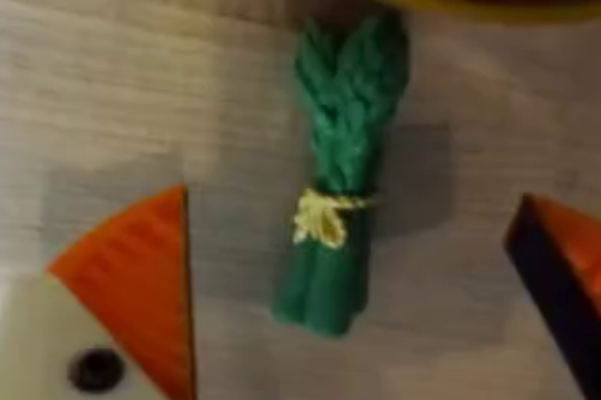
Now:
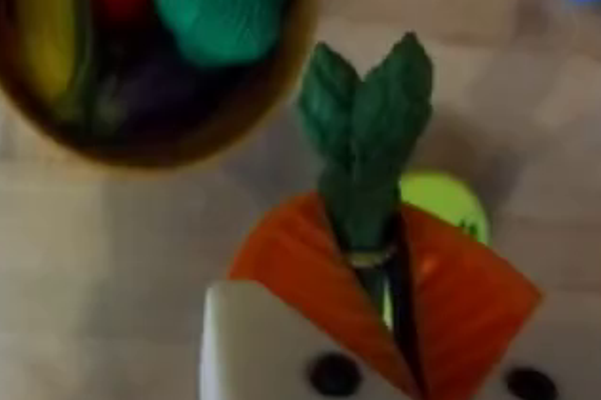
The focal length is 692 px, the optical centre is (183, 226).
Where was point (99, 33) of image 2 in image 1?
out of view
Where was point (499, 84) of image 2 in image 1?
out of view
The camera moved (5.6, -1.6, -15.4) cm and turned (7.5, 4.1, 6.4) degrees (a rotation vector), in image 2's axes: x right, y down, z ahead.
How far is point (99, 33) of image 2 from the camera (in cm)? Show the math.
Same point in image 1: out of view, so can't triangulate
Estimated depth ≈ 32.2 cm
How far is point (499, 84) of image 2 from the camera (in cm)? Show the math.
Same point in image 1: out of view, so can't triangulate
Estimated depth ≈ 42.6 cm
